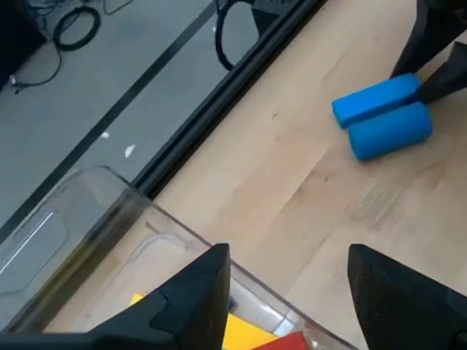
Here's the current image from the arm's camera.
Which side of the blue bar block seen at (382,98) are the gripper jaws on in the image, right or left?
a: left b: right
a

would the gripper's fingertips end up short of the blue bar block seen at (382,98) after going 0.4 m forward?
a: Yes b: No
b

